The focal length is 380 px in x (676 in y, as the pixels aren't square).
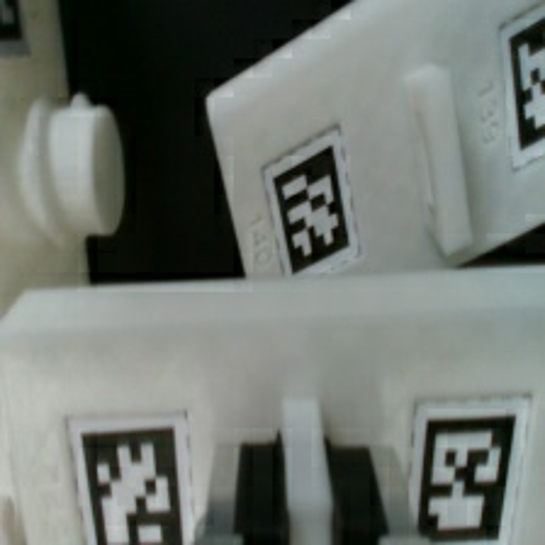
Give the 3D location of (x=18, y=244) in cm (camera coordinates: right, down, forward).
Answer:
(-7.2, -0.4, 10.8)

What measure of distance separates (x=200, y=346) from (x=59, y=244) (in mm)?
62

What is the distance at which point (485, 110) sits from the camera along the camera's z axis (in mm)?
118

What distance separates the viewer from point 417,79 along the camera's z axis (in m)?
0.110

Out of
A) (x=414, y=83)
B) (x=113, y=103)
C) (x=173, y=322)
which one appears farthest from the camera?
(x=113, y=103)

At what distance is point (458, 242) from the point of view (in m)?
0.107

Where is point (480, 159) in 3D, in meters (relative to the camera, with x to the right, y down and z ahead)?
(0.063, -0.019, 0.120)

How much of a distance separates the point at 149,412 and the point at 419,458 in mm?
53

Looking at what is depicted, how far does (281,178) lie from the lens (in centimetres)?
12.4

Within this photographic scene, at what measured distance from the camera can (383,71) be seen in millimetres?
117

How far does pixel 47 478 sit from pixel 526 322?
0.303ft

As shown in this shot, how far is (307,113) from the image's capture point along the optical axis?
0.120 metres

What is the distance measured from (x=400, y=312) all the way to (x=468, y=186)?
0.066 m

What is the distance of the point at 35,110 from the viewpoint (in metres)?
0.102

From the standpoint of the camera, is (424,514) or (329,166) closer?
(424,514)

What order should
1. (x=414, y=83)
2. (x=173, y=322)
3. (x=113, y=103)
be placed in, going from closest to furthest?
(x=173, y=322) < (x=414, y=83) < (x=113, y=103)

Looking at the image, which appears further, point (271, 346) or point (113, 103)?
point (113, 103)

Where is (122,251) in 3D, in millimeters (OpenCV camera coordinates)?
(-57, -3, 143)

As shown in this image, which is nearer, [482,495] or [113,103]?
[482,495]

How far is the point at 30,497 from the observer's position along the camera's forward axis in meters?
0.075

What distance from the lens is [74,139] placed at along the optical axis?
0.332ft

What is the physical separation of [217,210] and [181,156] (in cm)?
1.6

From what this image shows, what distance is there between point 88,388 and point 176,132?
7.5 cm
